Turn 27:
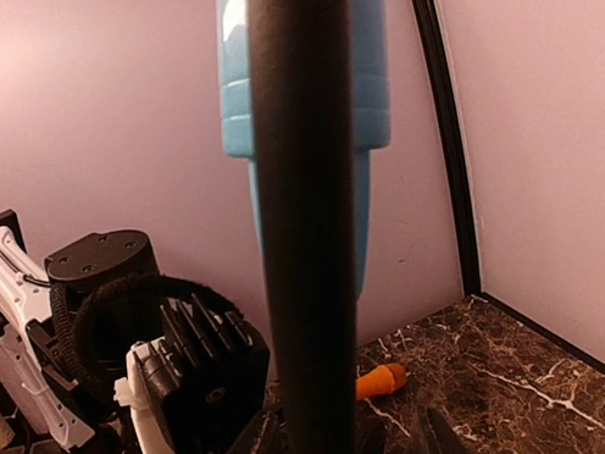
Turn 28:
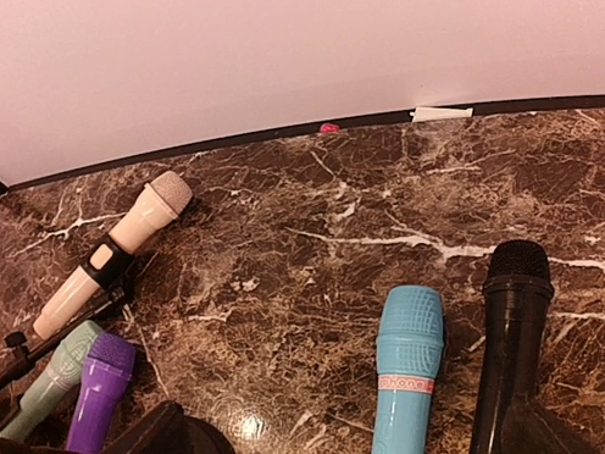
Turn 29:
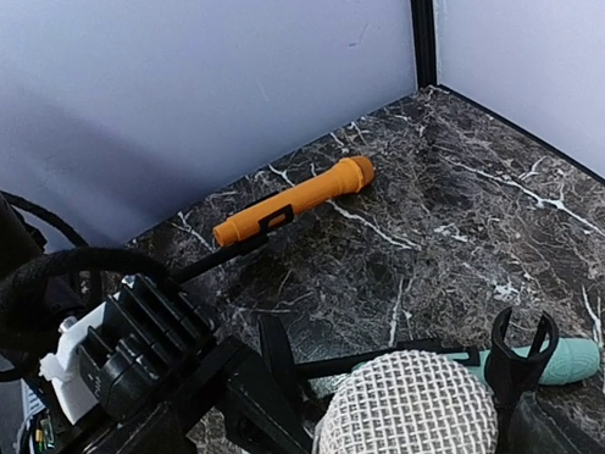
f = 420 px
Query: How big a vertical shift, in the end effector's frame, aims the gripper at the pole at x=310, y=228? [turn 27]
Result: up by 6.3 cm
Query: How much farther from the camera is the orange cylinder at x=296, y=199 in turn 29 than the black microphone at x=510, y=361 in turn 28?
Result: 28.1 cm
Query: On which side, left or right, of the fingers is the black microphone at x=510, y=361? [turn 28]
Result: right
